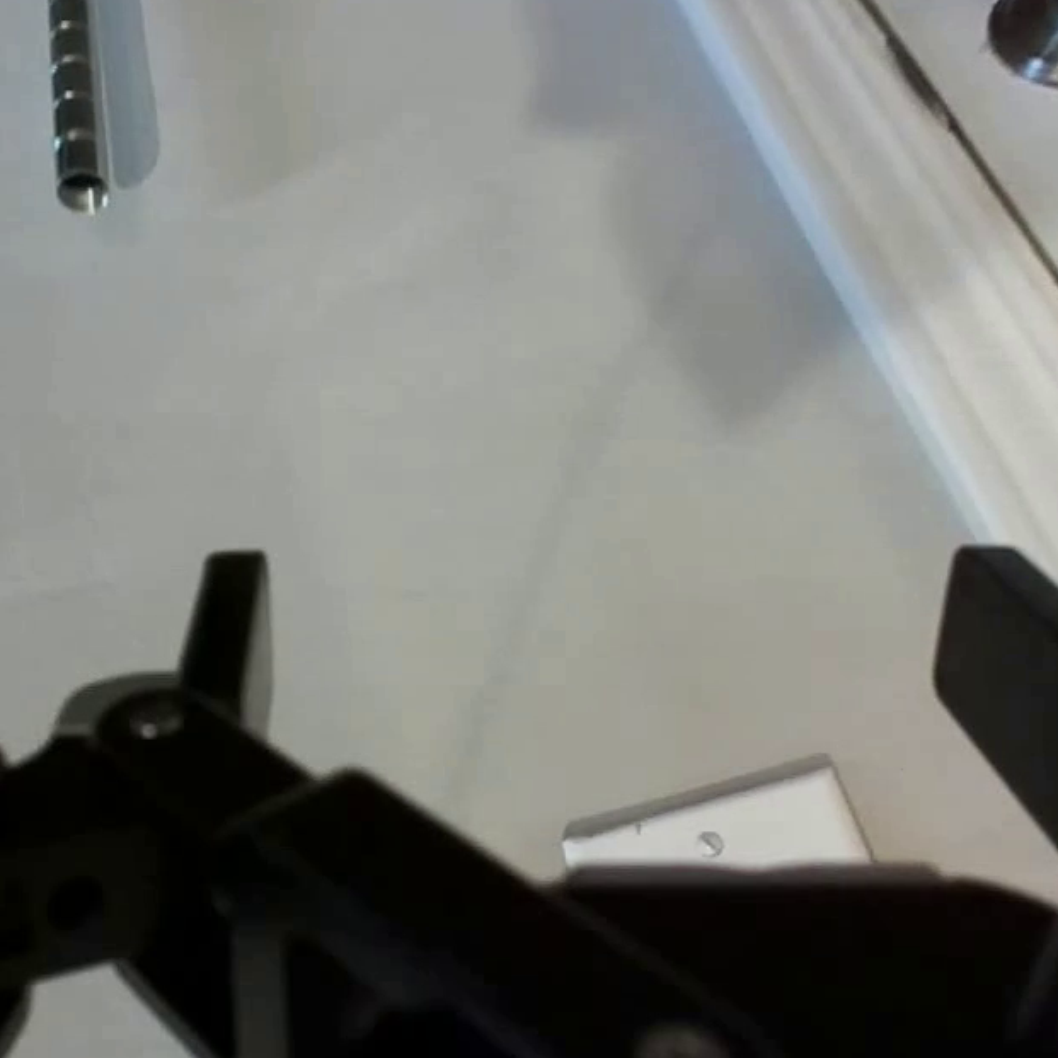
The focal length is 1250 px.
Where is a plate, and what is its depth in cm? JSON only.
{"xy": [735, 825], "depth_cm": 35.7}
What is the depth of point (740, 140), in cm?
50.1
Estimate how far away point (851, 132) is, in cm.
47.5
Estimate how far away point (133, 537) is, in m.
0.471
